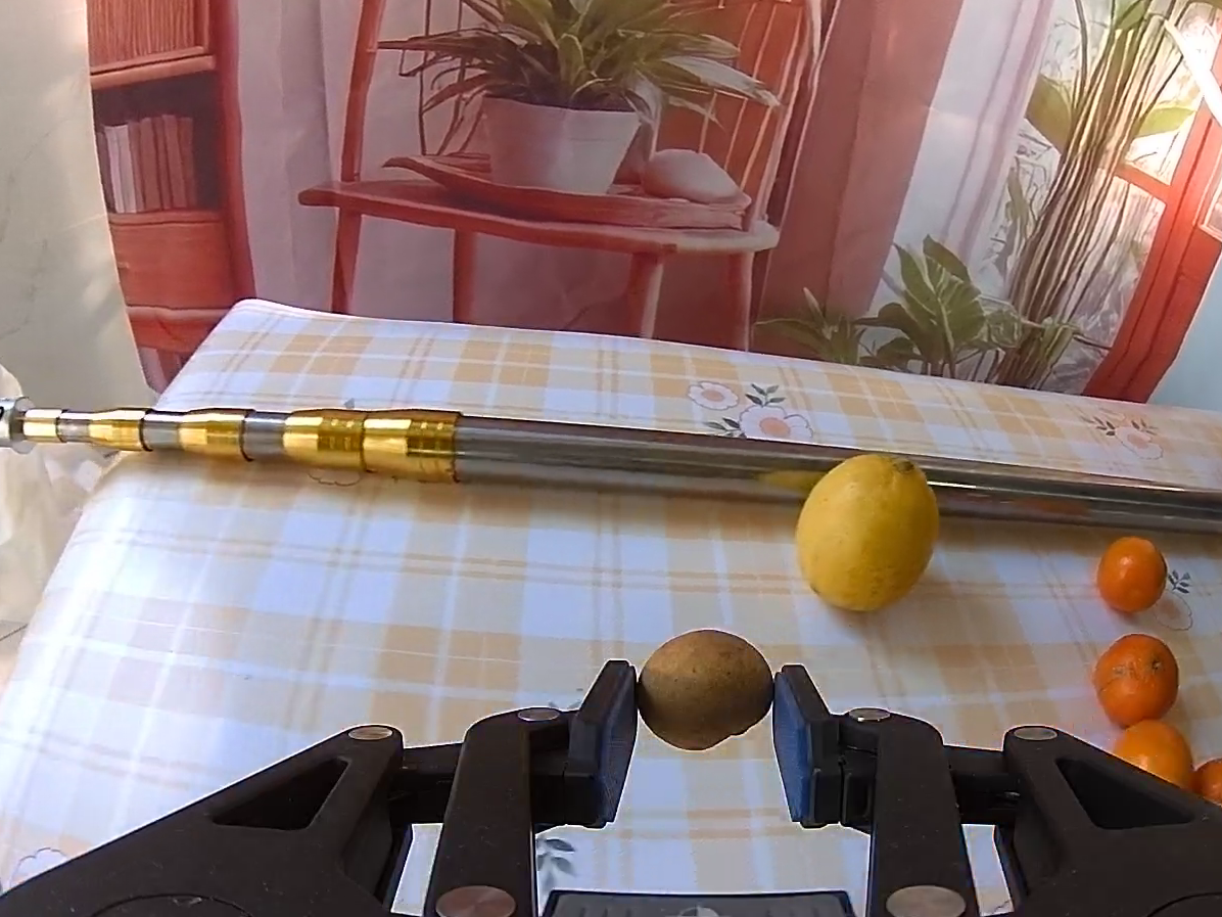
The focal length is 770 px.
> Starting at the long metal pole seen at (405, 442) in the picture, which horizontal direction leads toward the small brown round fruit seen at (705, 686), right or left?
Right
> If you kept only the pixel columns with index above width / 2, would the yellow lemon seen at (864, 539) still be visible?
Yes
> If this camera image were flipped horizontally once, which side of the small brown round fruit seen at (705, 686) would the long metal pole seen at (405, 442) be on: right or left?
Right
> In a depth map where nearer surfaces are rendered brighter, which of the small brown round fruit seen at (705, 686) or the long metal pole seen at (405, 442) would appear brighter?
The small brown round fruit
